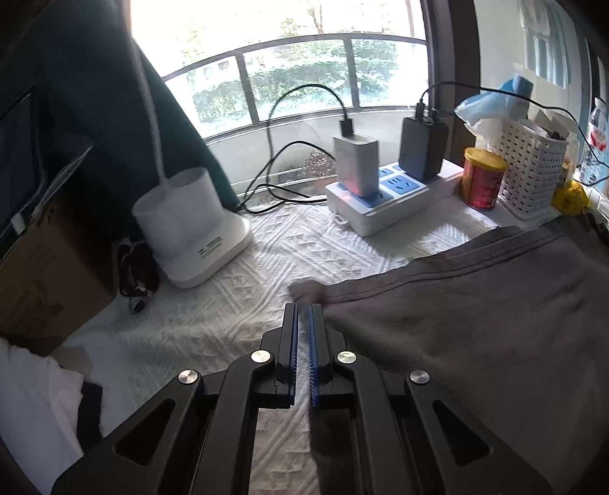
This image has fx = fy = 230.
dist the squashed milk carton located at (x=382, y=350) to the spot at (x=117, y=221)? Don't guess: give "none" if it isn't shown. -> none
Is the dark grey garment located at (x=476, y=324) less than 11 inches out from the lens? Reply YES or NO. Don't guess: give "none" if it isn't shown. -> YES.
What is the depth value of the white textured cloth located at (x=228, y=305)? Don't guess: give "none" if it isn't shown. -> 7.2 inches.
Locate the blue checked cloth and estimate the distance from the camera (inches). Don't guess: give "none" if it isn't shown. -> none
